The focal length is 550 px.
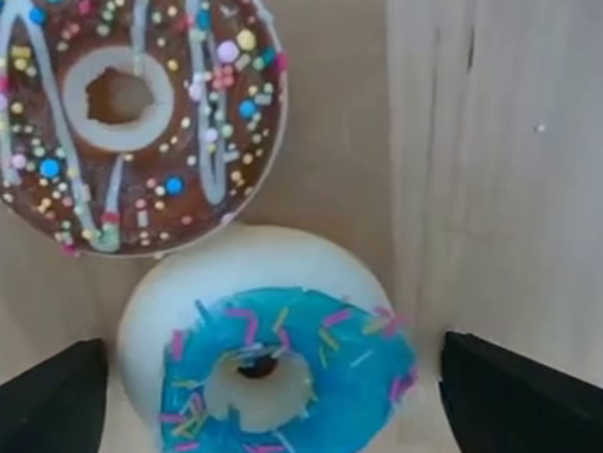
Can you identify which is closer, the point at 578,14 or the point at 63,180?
the point at 63,180

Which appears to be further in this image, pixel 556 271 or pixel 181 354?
pixel 556 271

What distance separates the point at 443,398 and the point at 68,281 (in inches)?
2.99

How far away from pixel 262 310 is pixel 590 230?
0.069 m

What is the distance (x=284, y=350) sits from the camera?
0.288ft

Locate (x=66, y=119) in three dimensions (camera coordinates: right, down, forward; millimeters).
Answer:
(-35, -16, 77)

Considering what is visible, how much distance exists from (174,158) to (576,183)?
76 millimetres

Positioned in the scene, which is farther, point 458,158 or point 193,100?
point 458,158

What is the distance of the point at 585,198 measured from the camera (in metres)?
0.112

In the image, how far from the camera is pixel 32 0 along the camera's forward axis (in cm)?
7.0

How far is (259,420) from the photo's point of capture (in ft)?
0.311

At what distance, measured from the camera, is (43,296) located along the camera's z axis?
3.94 inches

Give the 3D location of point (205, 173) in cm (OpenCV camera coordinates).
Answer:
(-1.5, -0.8, 8.1)

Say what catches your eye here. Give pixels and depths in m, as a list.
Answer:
- blue sprinkled donut (262,369): 0.099 m
- dark brown drizzled donut (115,98): 0.081 m

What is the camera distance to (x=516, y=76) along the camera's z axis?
10.4cm

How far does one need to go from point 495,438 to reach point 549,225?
4.3cm

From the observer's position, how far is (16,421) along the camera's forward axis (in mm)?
64

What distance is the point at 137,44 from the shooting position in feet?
0.245
